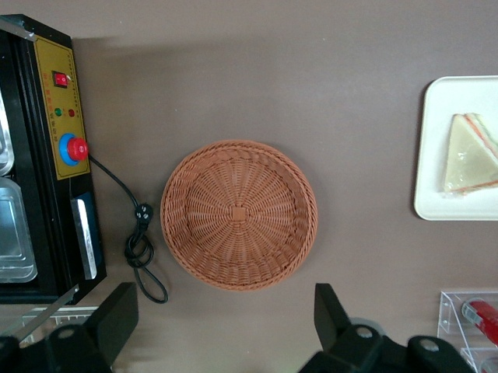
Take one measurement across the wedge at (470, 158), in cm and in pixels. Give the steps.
True size ≈ 14.8 cm
Endpoints: (470, 113), (470, 192)
Apparent size = 192 - 113 = 79 px
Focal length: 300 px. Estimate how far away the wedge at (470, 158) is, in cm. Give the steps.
Depth = focal length * true size / apparent size = 300 * 14.8 / 79 = 56.2 cm
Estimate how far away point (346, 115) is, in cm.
56.1
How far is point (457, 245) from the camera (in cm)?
59.9
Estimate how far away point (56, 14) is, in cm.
55.7
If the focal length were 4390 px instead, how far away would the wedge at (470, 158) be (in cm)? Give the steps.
Depth = focal length * true size / apparent size = 4390 * 14.8 / 79 = 822.4 cm
